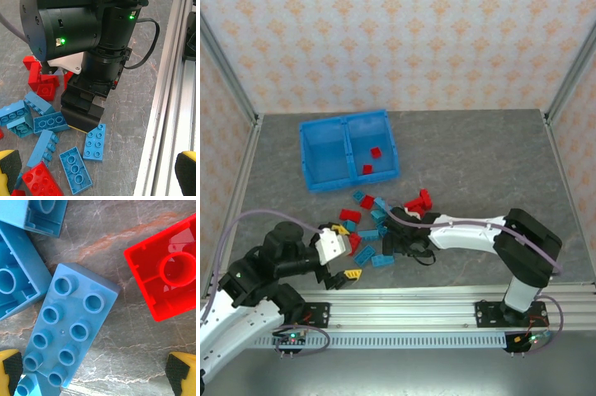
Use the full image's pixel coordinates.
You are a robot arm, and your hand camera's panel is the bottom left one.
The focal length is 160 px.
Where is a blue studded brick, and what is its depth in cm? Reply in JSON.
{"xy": [70, 326], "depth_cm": 8.1}
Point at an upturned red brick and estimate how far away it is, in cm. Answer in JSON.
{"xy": [181, 269], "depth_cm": 7.5}
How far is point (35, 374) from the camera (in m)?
0.094
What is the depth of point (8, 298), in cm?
9.5
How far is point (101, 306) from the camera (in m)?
0.071
